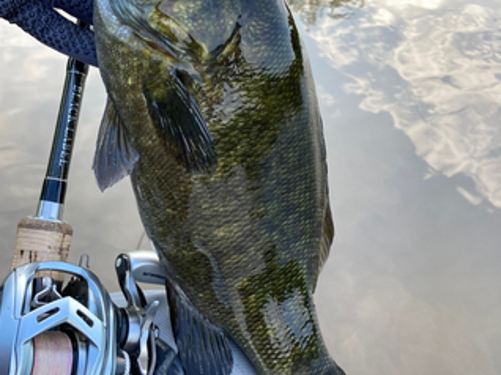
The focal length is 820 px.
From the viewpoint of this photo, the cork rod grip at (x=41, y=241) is 44.9cm away.
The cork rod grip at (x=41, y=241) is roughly 2.3cm across.
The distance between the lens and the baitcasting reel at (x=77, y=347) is 35.1cm.
